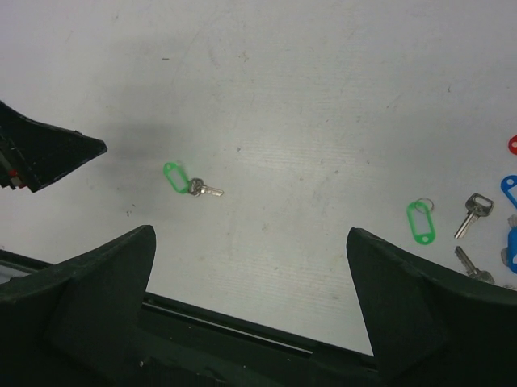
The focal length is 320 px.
If a cover slid in from the right edge of the image, would the blue tag seen at x=506, y=190 be hidden after or before the green tag seen at x=420, y=222? Format: JSON
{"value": "before"}
Reading the picture like a line of English text, which of the blue tag seen at x=506, y=190 or the green tag seen at x=420, y=222 would you reach first? Format: JSON
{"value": "the green tag"}
